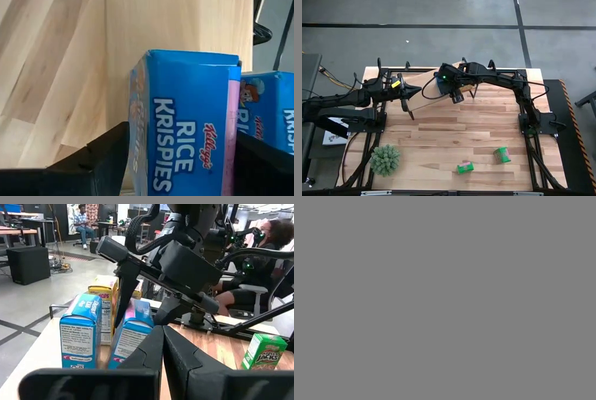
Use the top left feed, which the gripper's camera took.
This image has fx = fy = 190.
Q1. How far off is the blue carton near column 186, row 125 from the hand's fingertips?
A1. approx. 3.8 centimeters

